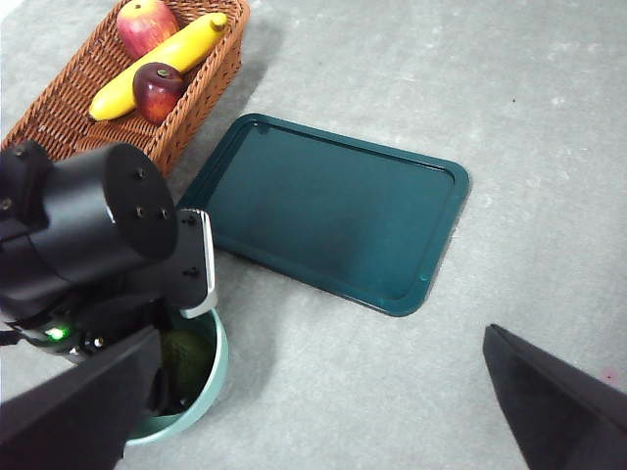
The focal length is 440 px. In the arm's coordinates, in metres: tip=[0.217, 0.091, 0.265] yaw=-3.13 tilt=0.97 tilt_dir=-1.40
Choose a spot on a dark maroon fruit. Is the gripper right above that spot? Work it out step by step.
Dark maroon fruit: at (158, 88)
Going straight down, the gripper lands at: (395, 456)
Gap right in the picture: about -0.211 m
Gap up in the picture: about 0.339 m
Picture right, in the arm's axes = (cos(yaw), sin(yaw)) = (cos(-3.13), sin(-3.13)) = (-1.000, -0.012)
Picture up, in the arm's axes = (-sin(yaw), cos(yaw)) = (0.012, -1.000)
Move = gap right * picture right + gap up * picture up = -0.211 * (-1.000, -0.012) + 0.339 * (0.012, -1.000) = (0.215, -0.336) m
Goal = tip + move = (0.217, 0.091) + (0.215, -0.336) = (0.432, -0.245) m
Length of the move = sqrt(0.215^2 + (-0.336)^2) = 0.399 m
Lined up (within 0.02 m)? 0.399 >= 0.02, so no
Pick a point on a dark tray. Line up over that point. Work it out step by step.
Dark tray: at (328, 210)
Going straight down, the gripper lands at: (395, 456)
Gap right in the picture: about -0.045 m
Gap up in the picture: about 0.213 m
Picture right, in the arm's axes = (cos(yaw), sin(yaw)) = (cos(-3.13), sin(-3.13)) = (-1.000, -0.012)
Picture up, in the arm's axes = (-sin(yaw), cos(yaw)) = (0.012, -1.000)
Move = gap right * picture right + gap up * picture up = -0.045 * (-1.000, -0.012) + 0.213 * (0.012, -1.000) = (0.048, -0.212) m
Goal = tip + move = (0.217, 0.091) + (0.048, -0.212) = (0.265, -0.121) m
Length of the move = sqrt(0.048^2 + (-0.212)^2) = 0.217 m
Lined up before moving (within 0.02 m)? 0.217 >= 0.02, so no
